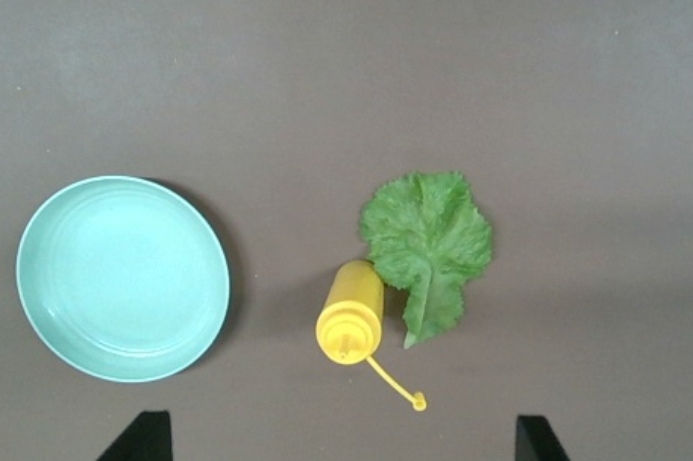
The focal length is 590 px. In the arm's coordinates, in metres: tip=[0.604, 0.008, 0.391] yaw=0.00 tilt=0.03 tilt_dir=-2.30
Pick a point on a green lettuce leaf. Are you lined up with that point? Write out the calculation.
Green lettuce leaf: pixel (426, 241)
Spot straight below the gripper: (380, 221)
Gap right in the picture ~ 0.042 m
Gap up in the picture ~ -0.018 m
Picture right, in the arm's axes = (cos(yaw), sin(yaw)) = (cos(0.00), sin(0.00)) = (1.000, 0.000)
Picture up, in the arm's axes = (-sin(yaw), cos(yaw)) = (0.000, 1.000)
Move = gap right * picture right + gap up * picture up = 0.042 * (1.000, 0.000) + (-0.018) * (0.000, 1.000) = (0.042, -0.018) m
Goal = tip + move = (0.604, 0.008) + (0.042, -0.018) = (0.646, -0.010) m
Distance to move = sqrt(0.042**2 + (-0.018)**2) = 0.046 m
Lined up (within 0.02 m)? 0.046 >= 0.02, so no
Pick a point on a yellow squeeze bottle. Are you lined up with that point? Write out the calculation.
Yellow squeeze bottle: pixel (351, 311)
Spot straight below the gripper: (380, 221)
Gap right in the picture ~ -0.019 m
Gap up in the picture ~ -0.045 m
Picture right, in the arm's axes = (cos(yaw), sin(yaw)) = (cos(0.00), sin(0.00)) = (1.000, 0.000)
Picture up, in the arm's axes = (-sin(yaw), cos(yaw)) = (0.000, 1.000)
Move = gap right * picture right + gap up * picture up = -0.019 * (1.000, 0.000) + (-0.045) * (0.000, 1.000) = (-0.019, -0.045) m
Goal = tip + move = (0.604, 0.008) + (-0.019, -0.045) = (0.585, -0.037) m
Distance to move = sqrt((-0.019)**2 + (-0.045)**2) = 0.049 m
Lined up (within 0.02 m)? 0.049 >= 0.02, so no
